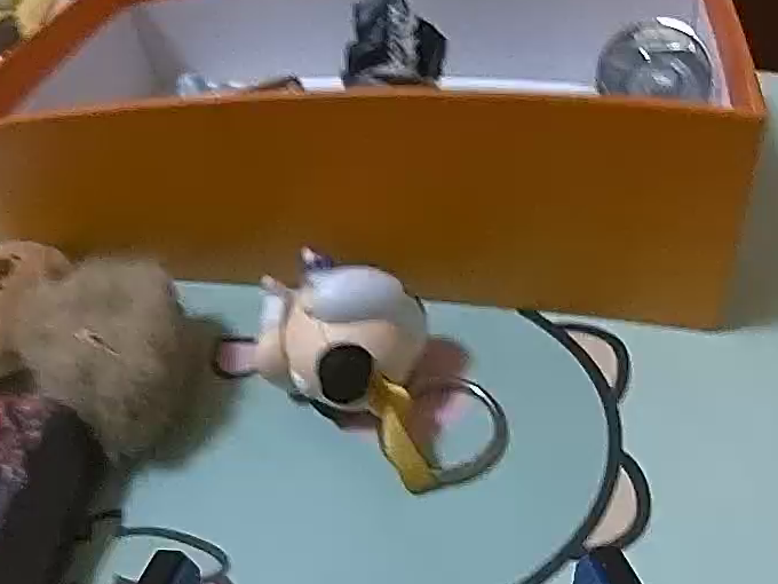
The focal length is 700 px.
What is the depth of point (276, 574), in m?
0.149
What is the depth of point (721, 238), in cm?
14.6
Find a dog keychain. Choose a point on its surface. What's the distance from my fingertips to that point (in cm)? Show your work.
Where the fingertips would meet: at (394, 575), depth ≈ 12.9 cm
Dog keychain: at (344, 337), depth ≈ 15.1 cm
Forward = object depth - fingertip depth = 15.1 - 12.9 = 2.2 cm
Right of the fingertips ≈ -1.1 cm
Down from the fingertips ≈ -4.6 cm
Distance = √(forward² + right² + down²) = √(2.2² + (-1.1)² + (-4.6)²) = 5.2 cm
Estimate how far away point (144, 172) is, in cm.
17.5
